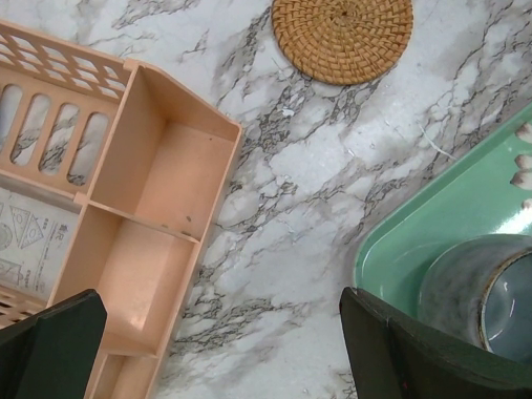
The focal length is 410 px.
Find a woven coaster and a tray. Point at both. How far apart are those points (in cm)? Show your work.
Woven coaster: pixel (343, 36), depth ~ 31.2 cm
Tray: pixel (494, 191), depth ~ 30.5 cm
Difference across the image ~ 16.3 cm
Depth difference = 31.2 - 30.5 = 0.7 cm
Distance = sqrt(difference across the image**2 + depth difference**2) = sqrt(16.3**2 + 0.7**2) = 16.3 cm
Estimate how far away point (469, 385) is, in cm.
6.8
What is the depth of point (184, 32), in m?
0.32
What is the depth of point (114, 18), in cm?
32.1
